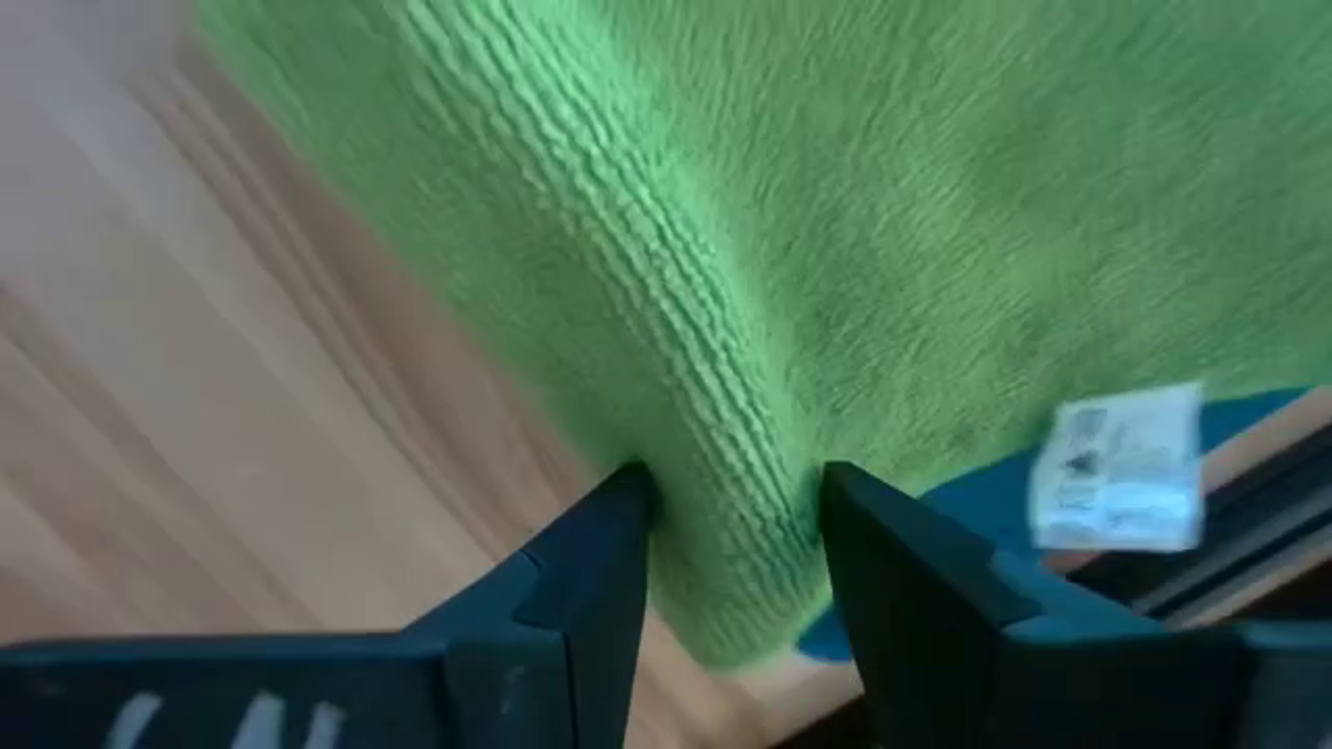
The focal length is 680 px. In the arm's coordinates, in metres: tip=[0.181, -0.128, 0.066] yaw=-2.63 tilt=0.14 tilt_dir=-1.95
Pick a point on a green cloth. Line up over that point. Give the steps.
Green cloth: pixel (816, 229)
Spot straight below the gripper: (679, 373)
Gap right in the picture ≈ 0.034 m
Gap up in the picture ≈ 0.038 m
Picture right, in the arm's axes = (cos(yaw), sin(yaw)) = (cos(-2.63), sin(-2.63)) = (-0.872, -0.490)
Picture up, in the arm's axes = (-sin(yaw), cos(yaw)) = (0.490, -0.872)
Move = gap right × picture right + gap up × picture up = 0.034 × (-0.872, -0.490) + 0.038 × (0.490, -0.872) = (-0.011, -0.050) m
Target = tip + move = (0.181, -0.128) + (-0.011, -0.050) = (0.170, -0.178) m
Distance to move = √((-0.011)² + (-0.050)²) = 0.051 m
Already lined up (within 0.02 m)? 0.051 ≥ 0.02, so no
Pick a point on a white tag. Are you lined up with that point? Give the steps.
White tag: pixel (1085, 471)
Spot straight below the gripper: (679, 373)
Gap right in the picture ≈ 0.120 m
Gap up in the picture ≈ -0.031 m
Picture right, in the arm's axes = (cos(yaw), sin(yaw)) = (cos(-2.63), sin(-2.63)) = (-0.872, -0.490)
Picture up, in the arm's axes = (-sin(yaw), cos(yaw)) = (0.490, -0.872)
Move = gap right × picture right + gap up × picture up = 0.120 × (-0.872, -0.490) + (-0.031) × (0.490, -0.872) = (-0.120, -0.032) m
Target = tip + move = (0.181, -0.128) + (-0.120, -0.032) = (0.061, -0.160) m
Distance to move = √((-0.120)² + (-0.032)²) = 0.124 m
Lined up (within 0.02 m)? 0.124 ≥ 0.02, so no
